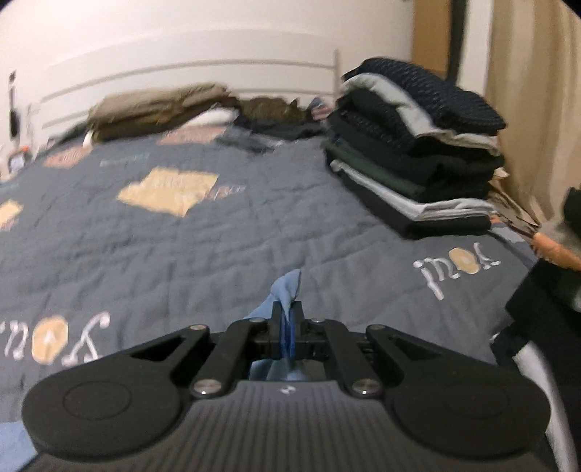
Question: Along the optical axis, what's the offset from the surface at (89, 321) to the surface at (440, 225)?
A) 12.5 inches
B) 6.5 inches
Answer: B

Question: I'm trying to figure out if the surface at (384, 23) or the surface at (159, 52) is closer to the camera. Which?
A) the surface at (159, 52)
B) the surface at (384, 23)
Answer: A

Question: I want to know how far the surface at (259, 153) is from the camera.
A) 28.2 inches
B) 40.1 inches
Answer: A

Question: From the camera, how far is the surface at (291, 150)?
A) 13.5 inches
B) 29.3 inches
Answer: B

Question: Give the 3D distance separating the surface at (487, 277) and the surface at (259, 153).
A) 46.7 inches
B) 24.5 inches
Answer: B

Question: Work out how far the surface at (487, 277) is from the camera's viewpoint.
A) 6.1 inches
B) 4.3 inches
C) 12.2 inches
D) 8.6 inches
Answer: C

